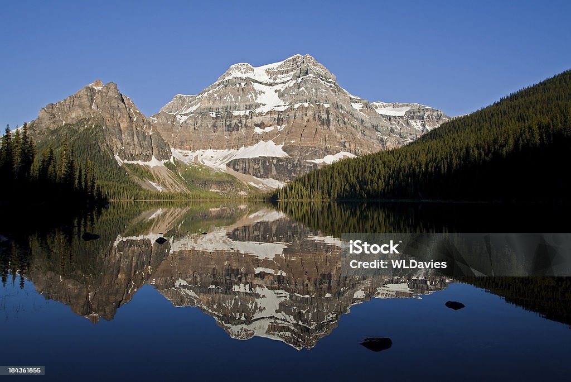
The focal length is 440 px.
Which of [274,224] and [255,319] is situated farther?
[274,224]

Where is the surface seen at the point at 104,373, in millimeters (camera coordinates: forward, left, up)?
(14195, 5851, -5887)

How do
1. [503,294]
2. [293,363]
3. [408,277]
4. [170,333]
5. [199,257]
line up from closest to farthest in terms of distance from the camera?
[293,363] < [170,333] < [503,294] < [408,277] < [199,257]

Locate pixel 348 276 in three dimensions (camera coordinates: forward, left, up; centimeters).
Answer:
(2988, -427, -582)

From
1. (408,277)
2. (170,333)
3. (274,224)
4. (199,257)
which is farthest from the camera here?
(274,224)

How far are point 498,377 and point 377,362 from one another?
3.76m

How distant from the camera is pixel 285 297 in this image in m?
24.9

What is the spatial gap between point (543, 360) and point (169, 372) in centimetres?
1262

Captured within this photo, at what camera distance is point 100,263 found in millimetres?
33062

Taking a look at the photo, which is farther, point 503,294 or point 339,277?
point 339,277

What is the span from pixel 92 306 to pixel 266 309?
348 inches

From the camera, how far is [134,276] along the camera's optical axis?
1173 inches

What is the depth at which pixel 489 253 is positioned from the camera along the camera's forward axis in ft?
119

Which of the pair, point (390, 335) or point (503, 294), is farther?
point (503, 294)

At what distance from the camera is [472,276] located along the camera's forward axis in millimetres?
29109

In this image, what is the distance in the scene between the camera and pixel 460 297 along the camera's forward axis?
2402 cm

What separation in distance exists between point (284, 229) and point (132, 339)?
161 ft

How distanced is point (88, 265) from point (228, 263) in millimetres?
10274

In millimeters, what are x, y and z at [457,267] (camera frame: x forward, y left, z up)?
(32281, -12650, -5597)

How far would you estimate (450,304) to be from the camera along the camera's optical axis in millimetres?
22188

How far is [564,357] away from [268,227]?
5801 cm

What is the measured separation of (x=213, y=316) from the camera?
21.3 m

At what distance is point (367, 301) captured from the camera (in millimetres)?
23656
